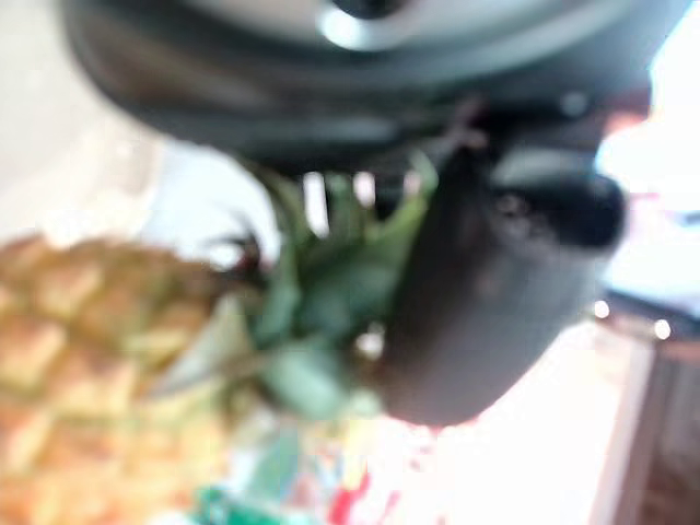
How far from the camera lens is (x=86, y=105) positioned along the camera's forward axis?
0.137 m

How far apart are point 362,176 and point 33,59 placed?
143 mm

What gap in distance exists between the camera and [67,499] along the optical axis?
0.205 ft

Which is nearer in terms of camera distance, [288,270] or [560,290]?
[560,290]

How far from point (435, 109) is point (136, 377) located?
7.2cm

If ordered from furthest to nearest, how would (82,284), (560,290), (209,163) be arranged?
(209,163)
(82,284)
(560,290)

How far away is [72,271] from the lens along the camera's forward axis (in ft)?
0.226

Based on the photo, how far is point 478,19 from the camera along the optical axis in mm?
38

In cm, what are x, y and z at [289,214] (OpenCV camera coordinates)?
(-1.8, -1.4, 7.7)

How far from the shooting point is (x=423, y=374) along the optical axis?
0.201 feet

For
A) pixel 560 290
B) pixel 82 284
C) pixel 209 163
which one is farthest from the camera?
pixel 209 163

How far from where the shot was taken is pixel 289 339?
74 mm

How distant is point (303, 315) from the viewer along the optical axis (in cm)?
7.6

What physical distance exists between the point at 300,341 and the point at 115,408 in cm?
3.6

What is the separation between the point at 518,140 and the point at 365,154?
0.083 feet

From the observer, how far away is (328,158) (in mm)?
62

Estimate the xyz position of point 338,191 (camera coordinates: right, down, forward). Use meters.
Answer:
(-0.006, -0.020, 0.080)

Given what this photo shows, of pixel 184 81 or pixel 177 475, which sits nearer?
pixel 184 81

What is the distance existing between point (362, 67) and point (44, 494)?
92mm

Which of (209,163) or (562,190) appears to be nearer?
(562,190)

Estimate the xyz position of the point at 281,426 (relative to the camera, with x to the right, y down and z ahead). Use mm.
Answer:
(-19, 35, 77)

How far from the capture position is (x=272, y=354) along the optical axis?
2.86 inches

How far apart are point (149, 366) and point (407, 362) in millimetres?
50
